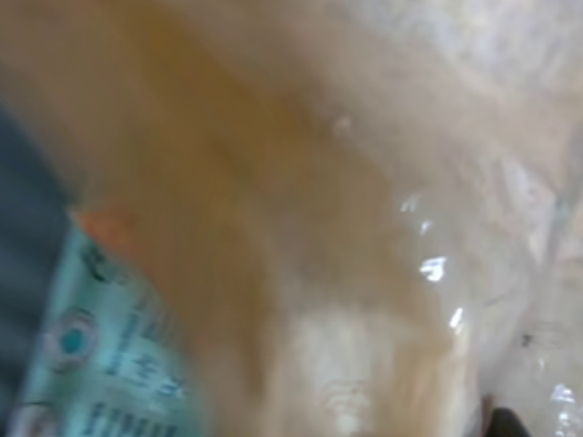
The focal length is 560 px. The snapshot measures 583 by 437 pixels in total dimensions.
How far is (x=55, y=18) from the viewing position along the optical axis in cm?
13.2

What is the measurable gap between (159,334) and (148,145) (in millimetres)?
41

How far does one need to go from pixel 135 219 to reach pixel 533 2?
0.342ft

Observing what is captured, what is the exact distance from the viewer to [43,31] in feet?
0.43

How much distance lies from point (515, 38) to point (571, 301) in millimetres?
66

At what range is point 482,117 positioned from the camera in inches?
5.04

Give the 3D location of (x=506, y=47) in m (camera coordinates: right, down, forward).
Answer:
(0.051, -0.041, 0.129)

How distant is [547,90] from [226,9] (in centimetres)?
7.8

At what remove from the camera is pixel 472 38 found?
12.9cm

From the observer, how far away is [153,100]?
12.9 cm

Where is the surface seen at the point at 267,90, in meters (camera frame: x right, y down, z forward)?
(-0.005, -0.028, 0.128)

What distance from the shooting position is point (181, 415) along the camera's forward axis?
0.12 m

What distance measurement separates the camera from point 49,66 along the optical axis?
0.13m

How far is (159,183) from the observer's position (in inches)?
4.92

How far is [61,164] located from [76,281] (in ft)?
0.10

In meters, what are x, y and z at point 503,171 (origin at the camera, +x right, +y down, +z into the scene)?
(0.050, -0.011, 0.126)

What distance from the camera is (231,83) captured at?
128 mm

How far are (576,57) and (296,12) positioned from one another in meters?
0.07
